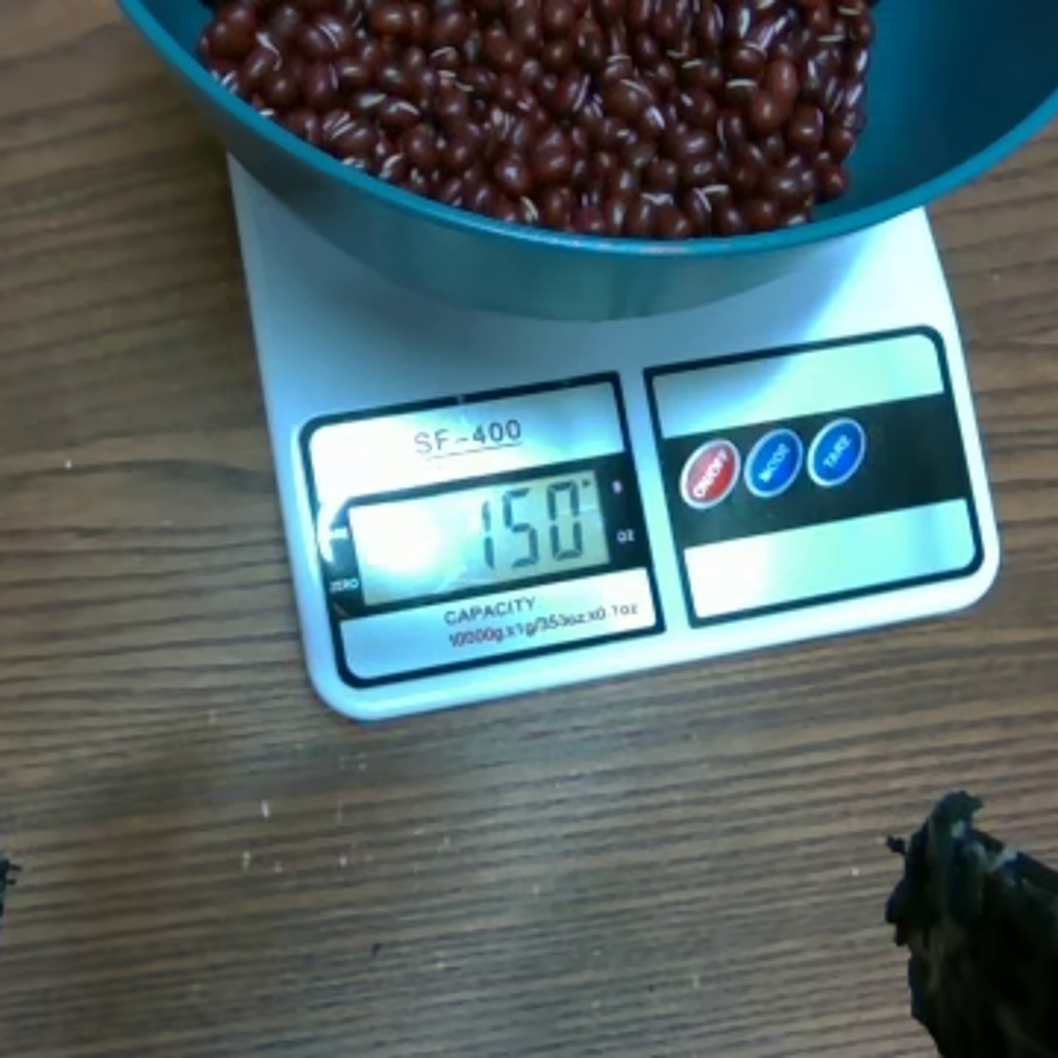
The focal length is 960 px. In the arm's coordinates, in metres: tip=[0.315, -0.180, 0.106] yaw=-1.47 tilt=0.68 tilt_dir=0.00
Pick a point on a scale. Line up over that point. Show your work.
Scale: at (815, 574)
Going straight down, the gripper lands at: (417, 803)
Offset right in the picture ≈ 0.083 m
Offset up in the picture ≈ 0.049 m
Picture right, in the arm's axes = (cos(yaw), sin(yaw)) = (cos(-1.47), sin(-1.47)) = (0.101, -0.995)
Picture up, in the arm's axes = (-sin(yaw), cos(yaw)) = (0.995, 0.101)
Move = offset right * picture right + offset up * picture up = 0.083 * (0.101, -0.995) + 0.049 * (0.995, 0.101) = (0.057, -0.078) m
Goal = tip + move = (0.315, -0.180) + (0.057, -0.078) = (0.372, -0.258) m
Length of the move = sqrt(0.057^2 + (-0.078)^2) = 0.097 m
Lined up to begin with (within 0.02 m)? 0.097 >= 0.02, so no
